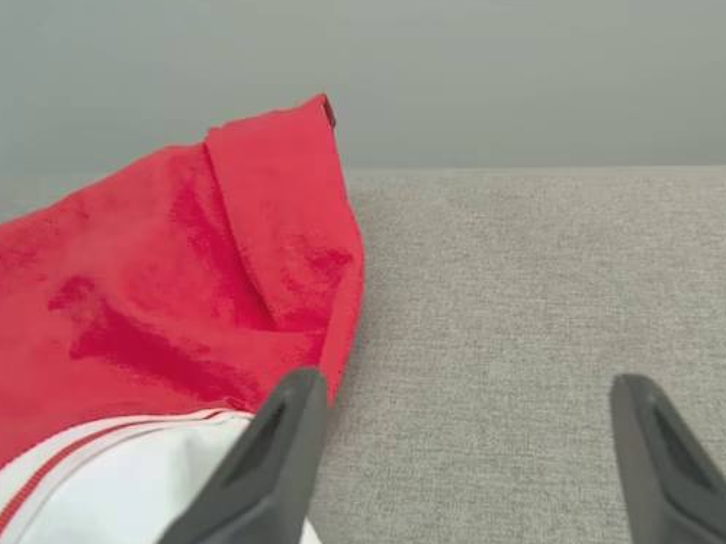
From the viewpoint of this shot, is the point at (x=700, y=128) under 30 cm away?

no

From the viewpoint of this shot, is the point at (x=31, y=211) under 30 cm away?

no

From the viewpoint of this shot, is the point at (x=549, y=356) under 40 cm away?

yes

From the viewpoint of this shot, is the point at (x=533, y=306) under 20 cm away?

no

From the viewpoint of this shot, is the point at (x=440, y=454) under 47 cm away?

yes

From the viewpoint of this shot, is the point at (x=510, y=411) under 10 cm away?

no

Camera distance of the point at (x=590, y=447)? Reply in plain English.

That's 22.5 cm.

